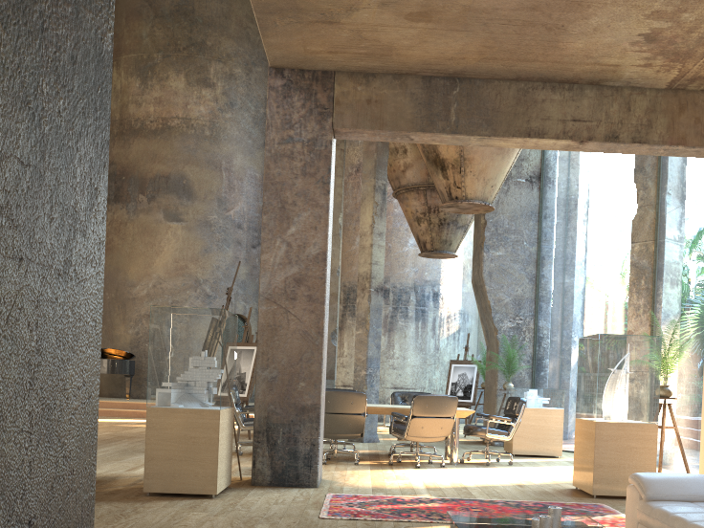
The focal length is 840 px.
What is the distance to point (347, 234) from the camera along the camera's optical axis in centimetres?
2177

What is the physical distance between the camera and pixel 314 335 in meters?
7.77

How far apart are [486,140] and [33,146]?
24.2ft

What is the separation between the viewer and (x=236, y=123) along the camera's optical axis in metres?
22.4

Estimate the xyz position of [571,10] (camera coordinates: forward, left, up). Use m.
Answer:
(6.58, -1.65, 1.88)

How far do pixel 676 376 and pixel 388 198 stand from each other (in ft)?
36.8

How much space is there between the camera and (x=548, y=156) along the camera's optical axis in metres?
27.6

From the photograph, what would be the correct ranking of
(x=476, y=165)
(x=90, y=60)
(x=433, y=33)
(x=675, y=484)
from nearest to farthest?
(x=90, y=60)
(x=675, y=484)
(x=433, y=33)
(x=476, y=165)

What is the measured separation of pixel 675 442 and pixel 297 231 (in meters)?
21.7

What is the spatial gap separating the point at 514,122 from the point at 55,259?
734cm

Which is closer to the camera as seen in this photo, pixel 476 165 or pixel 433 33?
pixel 433 33

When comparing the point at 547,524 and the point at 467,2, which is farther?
the point at 467,2

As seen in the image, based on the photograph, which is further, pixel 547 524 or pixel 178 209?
pixel 178 209

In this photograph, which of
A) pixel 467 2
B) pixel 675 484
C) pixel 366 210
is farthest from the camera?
pixel 366 210

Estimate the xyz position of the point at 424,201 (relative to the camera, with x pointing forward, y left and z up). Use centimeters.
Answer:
(1691, -143, 121)

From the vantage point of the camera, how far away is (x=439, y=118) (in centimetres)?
803

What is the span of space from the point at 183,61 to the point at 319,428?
16367 mm

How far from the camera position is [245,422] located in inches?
413

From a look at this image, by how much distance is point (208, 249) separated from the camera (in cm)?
2170

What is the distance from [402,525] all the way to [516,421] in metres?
5.09

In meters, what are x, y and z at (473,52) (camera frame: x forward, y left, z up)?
(7.48, -1.05, 1.79)

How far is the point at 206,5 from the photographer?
22455 millimetres

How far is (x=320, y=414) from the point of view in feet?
25.2
